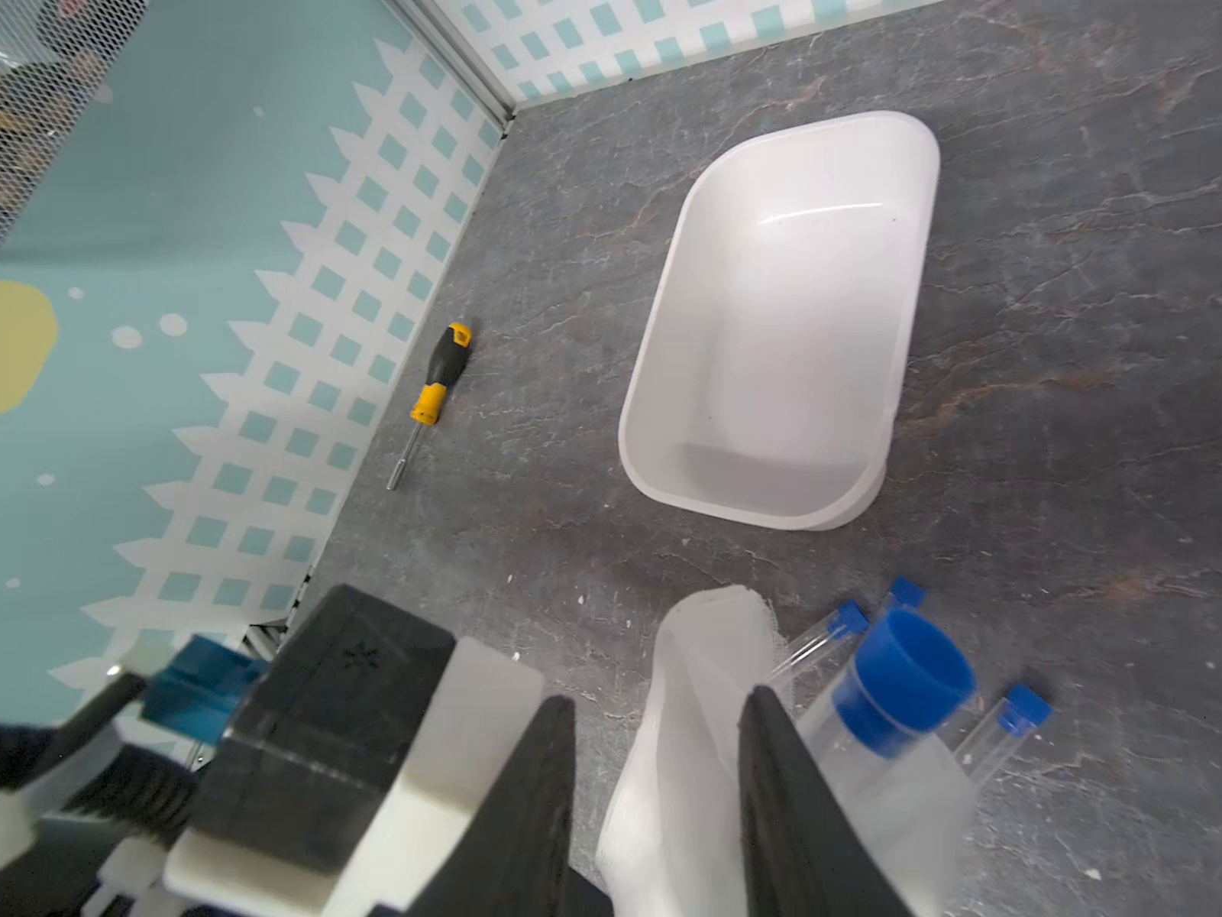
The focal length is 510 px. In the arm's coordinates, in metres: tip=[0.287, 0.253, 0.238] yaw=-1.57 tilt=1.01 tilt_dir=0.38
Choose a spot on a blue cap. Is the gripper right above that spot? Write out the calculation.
Blue cap: pixel (1026, 708)
Spot straight below the gripper: (869, 721)
Gap right in the picture ≈ 0.071 m
Gap up in the picture ≈ 0.006 m
Picture right, in the arm's axes = (cos(yaw), sin(yaw)) = (cos(-1.57), sin(-1.57)) = (0.001, -1.000)
Picture up, in the arm's axes = (-sin(yaw), cos(yaw)) = (1.000, 0.001)
Move = gap right * picture right + gap up * picture up = 0.071 * (0.001, -1.000) + 0.006 * (1.000, 0.001) = (0.006, -0.071) m
Target = tip + move = (0.287, 0.253) + (0.006, -0.071) = (0.293, 0.182) m
Length of the move = sqrt(0.006^2 + (-0.071)^2) = 0.071 m
Lined up (within 0.02 m)? 0.071 >= 0.02, so no
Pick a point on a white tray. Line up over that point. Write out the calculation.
White tray: pixel (772, 358)
Spot straight below the gripper: (869, 721)
Gap right in the picture ≈ -0.029 m
Gap up in the picture ≈ 0.217 m
Picture right, in the arm's axes = (cos(yaw), sin(yaw)) = (cos(-1.57), sin(-1.57)) = (0.001, -1.000)
Picture up, in the arm's axes = (-sin(yaw), cos(yaw)) = (1.000, 0.001)
Move = gap right * picture right + gap up * picture up = -0.029 * (0.001, -1.000) + 0.217 * (1.000, 0.001) = (0.217, 0.029) m
Target = tip + move = (0.287, 0.253) + (0.217, 0.029) = (0.504, 0.282) m
Length of the move = sqrt(0.217^2 + 0.029^2) = 0.219 m
Already lined up (within 0.02 m)? 0.219 >= 0.02, so no
